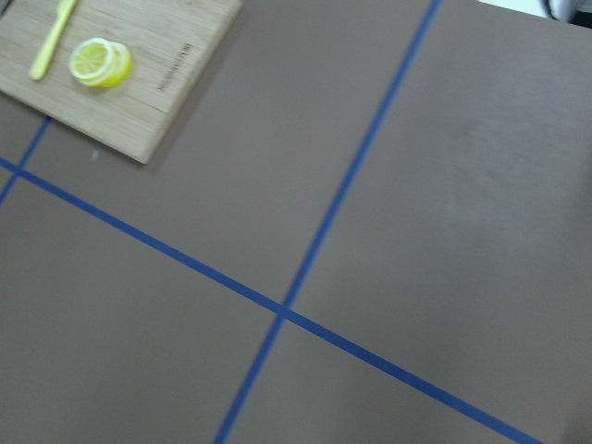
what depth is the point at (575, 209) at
Somewhere near 39.5 centimetres.
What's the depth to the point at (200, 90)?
52.4 centimetres, roughly.
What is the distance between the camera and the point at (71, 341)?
Around 47.7 centimetres.
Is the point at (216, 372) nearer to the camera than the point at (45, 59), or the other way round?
The point at (216, 372) is nearer.
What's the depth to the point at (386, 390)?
38.9 centimetres, roughly.
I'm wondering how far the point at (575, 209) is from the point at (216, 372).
approx 37.7 centimetres
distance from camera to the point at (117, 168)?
I'd estimate 52.8 centimetres.
